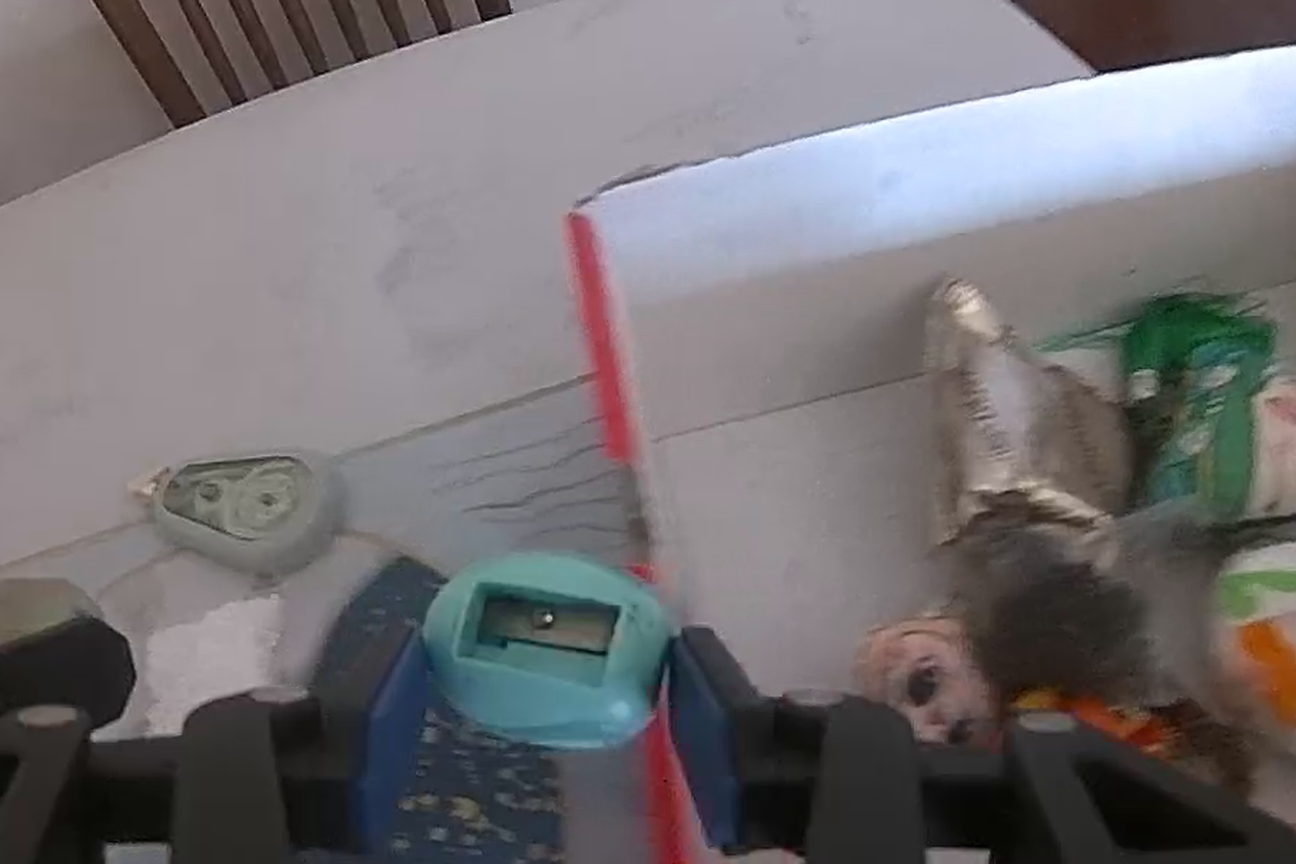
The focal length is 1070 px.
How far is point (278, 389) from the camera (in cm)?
44.3
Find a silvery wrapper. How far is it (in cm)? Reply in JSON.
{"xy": [1004, 429], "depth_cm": 28.2}
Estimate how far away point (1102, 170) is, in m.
0.30
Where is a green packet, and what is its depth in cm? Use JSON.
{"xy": [1205, 372], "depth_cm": 28.8}
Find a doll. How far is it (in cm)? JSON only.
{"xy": [919, 673], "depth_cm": 25.5}
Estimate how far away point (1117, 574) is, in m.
0.25
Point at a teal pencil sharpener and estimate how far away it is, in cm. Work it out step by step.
Position in the image: (542, 658)
Opposite edges: (517, 742), (567, 554)
Apparent span = √((567 - 517)² + (742 - 554)²) = 195 px
Real span ≈ 2.7 cm
Depth = focal length × real span / apparent span = 1070 × 2.7 / 195 = 14.8 cm
